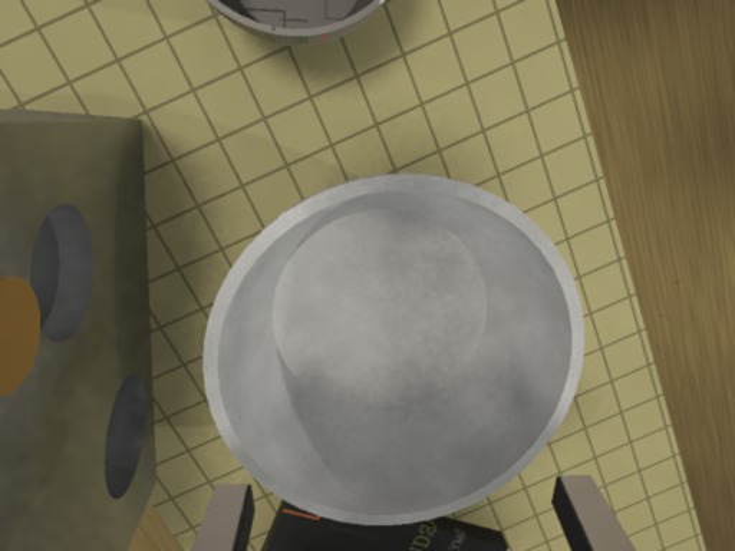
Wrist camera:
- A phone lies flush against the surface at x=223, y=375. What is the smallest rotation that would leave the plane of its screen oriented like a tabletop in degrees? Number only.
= 83
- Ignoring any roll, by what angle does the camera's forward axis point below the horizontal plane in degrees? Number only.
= 72
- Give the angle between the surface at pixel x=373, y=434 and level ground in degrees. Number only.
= 65
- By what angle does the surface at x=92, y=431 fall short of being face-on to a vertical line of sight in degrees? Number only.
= 90
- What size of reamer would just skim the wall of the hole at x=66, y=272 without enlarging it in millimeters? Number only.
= 38
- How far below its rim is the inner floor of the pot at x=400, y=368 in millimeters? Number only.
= 50
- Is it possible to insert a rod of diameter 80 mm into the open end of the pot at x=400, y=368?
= Yes.
